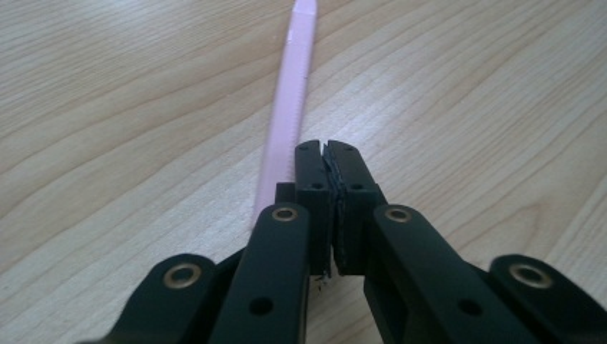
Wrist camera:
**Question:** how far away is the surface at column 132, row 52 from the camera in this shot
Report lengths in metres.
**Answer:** 0.136

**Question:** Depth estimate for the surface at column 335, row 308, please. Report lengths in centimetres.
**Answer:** 10.6

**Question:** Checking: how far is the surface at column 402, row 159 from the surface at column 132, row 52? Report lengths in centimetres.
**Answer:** 12.6

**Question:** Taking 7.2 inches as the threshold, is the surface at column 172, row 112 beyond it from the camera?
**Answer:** No

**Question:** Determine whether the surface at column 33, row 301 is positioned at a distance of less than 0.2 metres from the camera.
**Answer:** Yes

